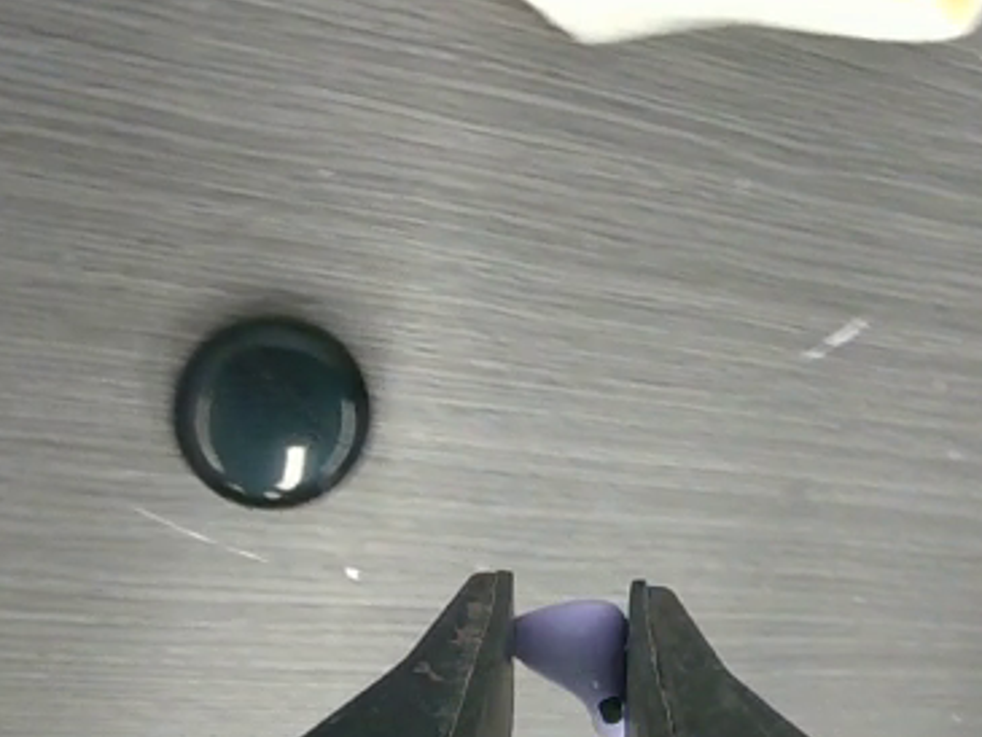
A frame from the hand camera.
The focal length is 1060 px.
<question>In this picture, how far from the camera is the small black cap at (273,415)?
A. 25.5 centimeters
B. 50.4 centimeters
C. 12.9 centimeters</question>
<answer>A</answer>
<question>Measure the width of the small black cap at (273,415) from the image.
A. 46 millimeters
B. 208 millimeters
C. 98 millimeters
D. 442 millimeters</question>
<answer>A</answer>
